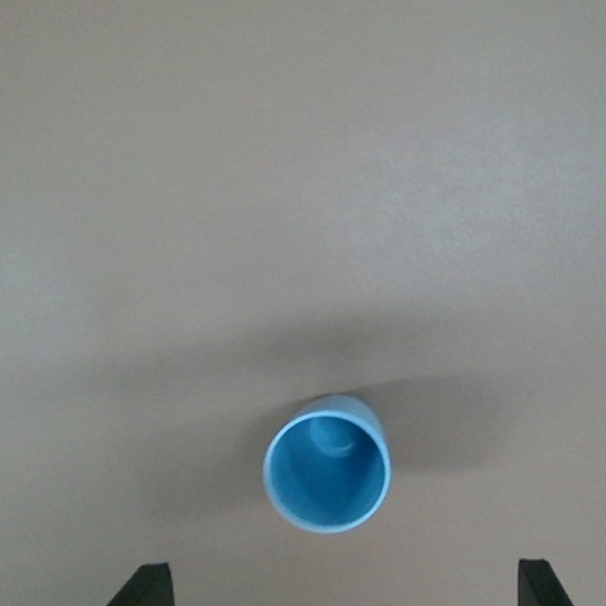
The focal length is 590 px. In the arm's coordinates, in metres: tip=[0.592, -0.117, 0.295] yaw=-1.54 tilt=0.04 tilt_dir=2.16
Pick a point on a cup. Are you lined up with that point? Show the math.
Cup: at (328, 461)
Going straight down, the gripper lands at: (379, 383)
Offset right in the picture ≈ -0.040 m
Offset up in the picture ≈ -0.060 m
Picture right, in the arm's axes = (cos(yaw), sin(yaw)) = (cos(-1.54), sin(-1.54)) = (0.031, -1.000)
Picture up, in the arm's axes = (-sin(yaw), cos(yaw)) = (1.000, 0.031)
Move = offset right · picture right + offset up · picture up = -0.040 · (0.031, -1.000) + (-0.060) · (1.000, 0.031) = (-0.061, 0.038) m
New position = tip + move = (0.592, -0.117) + (-0.061, 0.038) = (0.531, -0.079) m
Distance to move = √((-0.061)² + 0.038²) = 0.072 m
Lined up (within 0.02 m)? 0.072 ≥ 0.02, so no
